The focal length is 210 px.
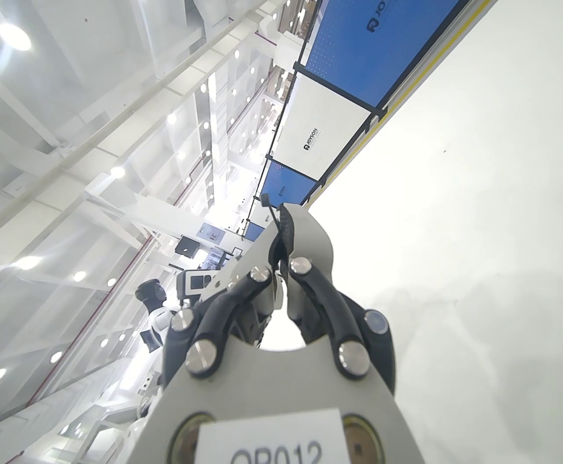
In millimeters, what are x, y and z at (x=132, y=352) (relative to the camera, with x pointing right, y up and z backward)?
(-4843, -4189, -6188)

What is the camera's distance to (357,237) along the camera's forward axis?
34.1 cm

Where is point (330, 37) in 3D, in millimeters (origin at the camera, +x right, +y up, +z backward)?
(412, 1636, -1758)

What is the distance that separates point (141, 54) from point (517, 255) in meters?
7.272

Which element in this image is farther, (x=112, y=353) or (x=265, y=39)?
(x=265, y=39)

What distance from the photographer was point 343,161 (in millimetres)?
2723

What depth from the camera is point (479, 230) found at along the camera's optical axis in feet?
0.531

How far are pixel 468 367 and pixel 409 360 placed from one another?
0.046 m

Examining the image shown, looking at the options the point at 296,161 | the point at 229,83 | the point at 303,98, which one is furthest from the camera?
the point at 229,83

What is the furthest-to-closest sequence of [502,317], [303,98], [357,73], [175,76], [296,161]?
1. [175,76]
2. [296,161]
3. [303,98]
4. [357,73]
5. [502,317]

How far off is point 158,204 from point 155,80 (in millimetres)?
3431

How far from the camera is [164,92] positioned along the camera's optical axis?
527.8cm

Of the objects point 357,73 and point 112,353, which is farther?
point 112,353

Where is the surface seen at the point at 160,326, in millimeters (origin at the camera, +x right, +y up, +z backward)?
(-875, -750, -1380)

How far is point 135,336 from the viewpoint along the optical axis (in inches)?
248.76

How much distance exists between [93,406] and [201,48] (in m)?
10.313

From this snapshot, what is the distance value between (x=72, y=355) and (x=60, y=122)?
5.619 metres

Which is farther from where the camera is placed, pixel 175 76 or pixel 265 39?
pixel 265 39

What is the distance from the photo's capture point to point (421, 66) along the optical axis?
1.708 metres

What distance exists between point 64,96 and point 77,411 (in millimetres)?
7384

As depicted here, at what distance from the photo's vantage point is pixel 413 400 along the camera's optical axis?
150 millimetres

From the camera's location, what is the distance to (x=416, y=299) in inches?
7.35

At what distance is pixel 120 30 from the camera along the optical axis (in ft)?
13.937
